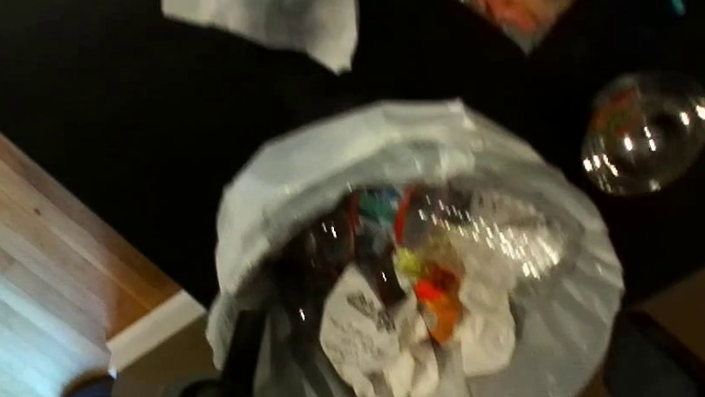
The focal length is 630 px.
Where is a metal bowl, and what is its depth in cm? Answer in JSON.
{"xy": [647, 134], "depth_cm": 61.9}
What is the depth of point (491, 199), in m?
0.41
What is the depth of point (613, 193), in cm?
65.2
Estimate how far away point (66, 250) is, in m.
1.54
